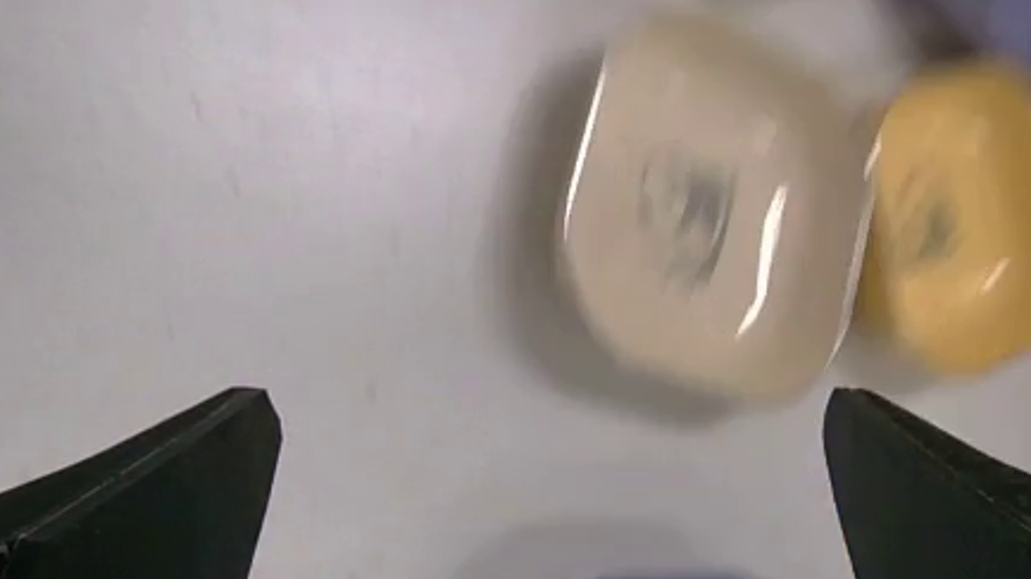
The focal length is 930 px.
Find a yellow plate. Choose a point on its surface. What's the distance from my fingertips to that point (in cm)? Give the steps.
Where the fingertips would meet: pixel (546, 410), depth ≈ 14.9 cm
Yellow plate: pixel (965, 282), depth ≈ 48.4 cm
Forward = object depth - fingertip depth = 48.4 - 14.9 = 33.5 cm
Right of the fingertips ≈ 20.5 cm
Down from the fingertips ≈ -3.0 cm
Straight-line distance = √(forward² + right² + down²) = √(33.5² + 20.5² + (-3.0)²) = 39.4 cm
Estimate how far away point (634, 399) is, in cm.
37.5
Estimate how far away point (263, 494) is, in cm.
14.6
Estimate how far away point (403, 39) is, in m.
0.326
